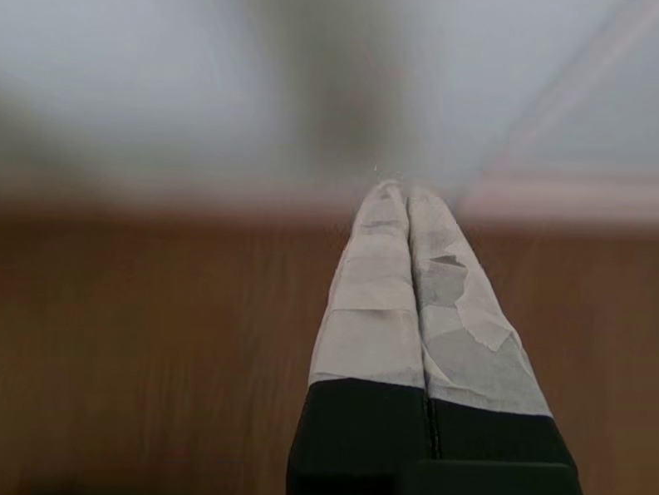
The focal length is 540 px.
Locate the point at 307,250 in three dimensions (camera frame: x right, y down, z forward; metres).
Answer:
(-0.036, 0.005, 0.872)

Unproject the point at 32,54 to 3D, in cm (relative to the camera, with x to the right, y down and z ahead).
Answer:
(-23.7, -15.4, 43.0)

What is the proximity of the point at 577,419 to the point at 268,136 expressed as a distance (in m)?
0.657

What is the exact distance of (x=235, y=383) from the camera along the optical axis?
0.824m

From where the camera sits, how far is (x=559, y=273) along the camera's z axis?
2.874ft

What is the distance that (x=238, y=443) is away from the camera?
31.75 inches

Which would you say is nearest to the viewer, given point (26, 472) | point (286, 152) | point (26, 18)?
point (26, 18)

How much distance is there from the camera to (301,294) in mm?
857

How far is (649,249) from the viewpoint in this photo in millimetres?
892

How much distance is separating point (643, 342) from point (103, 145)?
0.858 metres

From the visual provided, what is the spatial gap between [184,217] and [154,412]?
0.295 m

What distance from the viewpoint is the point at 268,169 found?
0.669m

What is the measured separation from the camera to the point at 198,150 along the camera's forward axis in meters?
0.614

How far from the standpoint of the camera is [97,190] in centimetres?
76.9

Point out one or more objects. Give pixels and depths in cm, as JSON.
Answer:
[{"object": "door", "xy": [108, 72], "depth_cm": 45.3}]

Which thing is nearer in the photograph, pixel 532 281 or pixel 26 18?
pixel 26 18

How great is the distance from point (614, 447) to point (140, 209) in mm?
828
